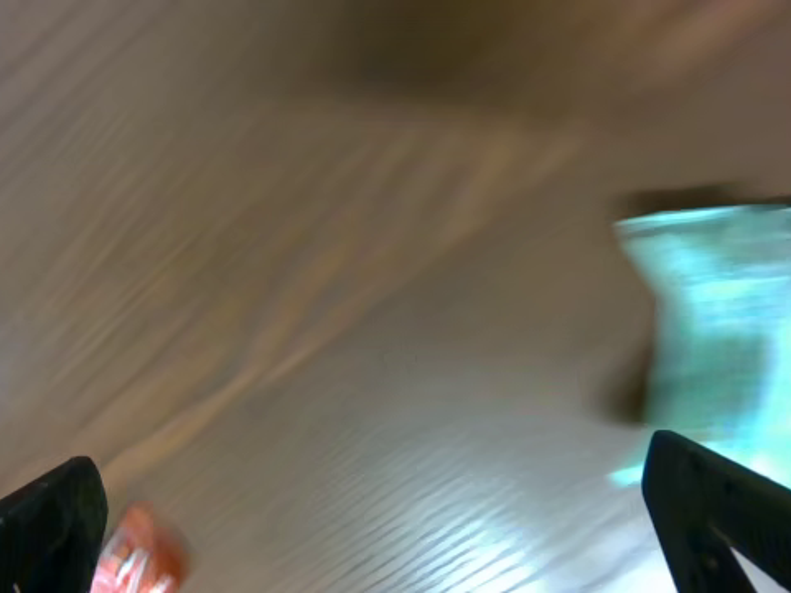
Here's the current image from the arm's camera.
Input: Depth estimate for the pale green packet, please. In meters, please. Number only.
Output: 0.217
Input: is the pale green packet on the gripper's right side
Reply YES or NO.
Output: YES
